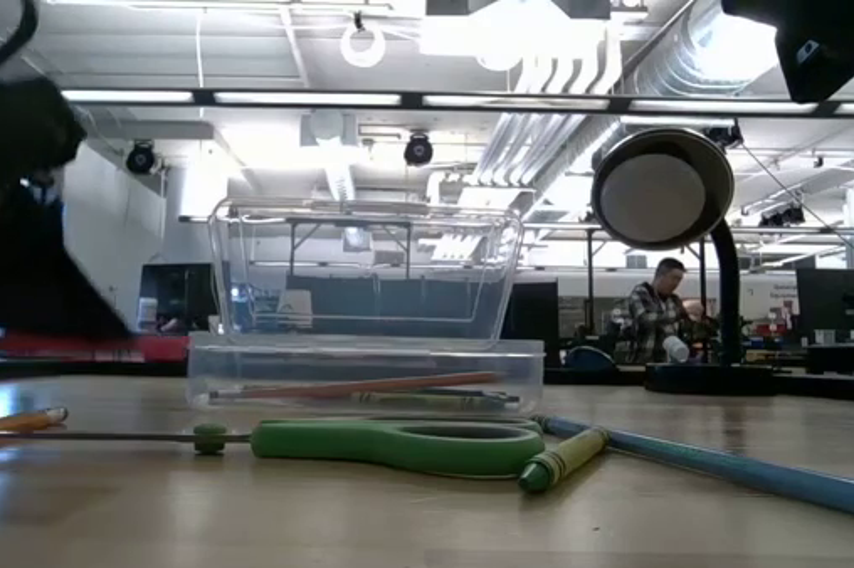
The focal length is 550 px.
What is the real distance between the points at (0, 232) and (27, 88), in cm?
8.2
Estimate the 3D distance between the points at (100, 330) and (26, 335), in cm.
3.8
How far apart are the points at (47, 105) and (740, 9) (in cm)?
37.0
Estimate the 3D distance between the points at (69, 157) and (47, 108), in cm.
4.3
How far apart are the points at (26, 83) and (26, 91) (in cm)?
0.4
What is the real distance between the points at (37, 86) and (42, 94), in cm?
0.4
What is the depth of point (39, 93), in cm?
26.2
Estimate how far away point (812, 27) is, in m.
0.306
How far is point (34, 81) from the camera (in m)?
0.262
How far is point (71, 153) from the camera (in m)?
0.300
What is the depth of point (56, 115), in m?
0.265
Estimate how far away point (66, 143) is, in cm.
20.7
